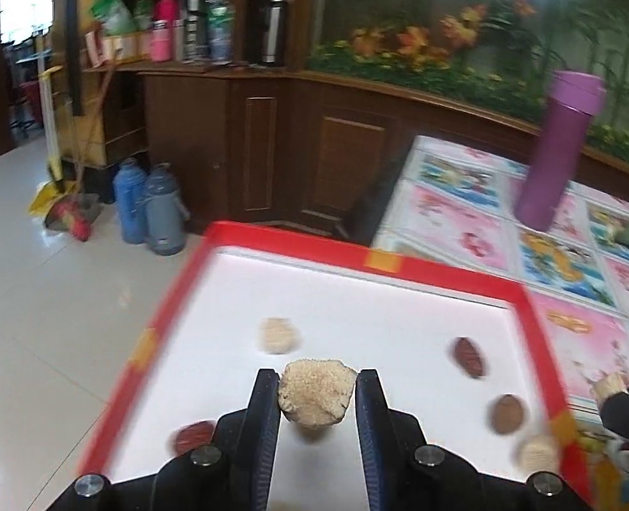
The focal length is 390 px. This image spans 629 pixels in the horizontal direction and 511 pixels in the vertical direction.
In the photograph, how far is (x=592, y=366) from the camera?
27.5cm

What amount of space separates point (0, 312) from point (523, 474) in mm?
1722

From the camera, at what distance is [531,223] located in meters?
0.472

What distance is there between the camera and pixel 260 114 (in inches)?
56.00

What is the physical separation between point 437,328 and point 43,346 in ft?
4.464

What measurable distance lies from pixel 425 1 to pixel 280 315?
4.384 feet

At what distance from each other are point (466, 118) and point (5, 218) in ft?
7.795

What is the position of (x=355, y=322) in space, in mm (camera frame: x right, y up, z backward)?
(29, -47, -275)

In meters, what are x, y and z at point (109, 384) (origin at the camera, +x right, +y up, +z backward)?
(-0.635, -0.390, -1.050)

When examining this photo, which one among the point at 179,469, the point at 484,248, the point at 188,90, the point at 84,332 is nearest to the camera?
the point at 179,469

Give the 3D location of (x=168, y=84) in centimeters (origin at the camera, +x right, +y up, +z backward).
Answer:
(-57.7, 68.4, -138.4)

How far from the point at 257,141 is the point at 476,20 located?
94.1 cm

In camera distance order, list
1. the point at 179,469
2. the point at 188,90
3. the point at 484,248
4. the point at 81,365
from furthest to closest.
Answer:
the point at 188,90 → the point at 81,365 → the point at 484,248 → the point at 179,469

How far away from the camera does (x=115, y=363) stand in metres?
1.122

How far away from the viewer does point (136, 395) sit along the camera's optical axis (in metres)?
0.191

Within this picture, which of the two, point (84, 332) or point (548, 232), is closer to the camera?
point (548, 232)

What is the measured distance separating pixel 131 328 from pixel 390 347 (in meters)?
1.222

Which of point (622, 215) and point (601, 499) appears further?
point (622, 215)

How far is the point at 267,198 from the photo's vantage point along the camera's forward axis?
164.1 centimetres

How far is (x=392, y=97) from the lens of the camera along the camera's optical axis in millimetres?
1282

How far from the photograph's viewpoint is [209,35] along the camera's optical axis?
145.7 centimetres

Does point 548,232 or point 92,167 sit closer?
point 548,232

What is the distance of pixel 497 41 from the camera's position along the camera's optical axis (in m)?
1.121
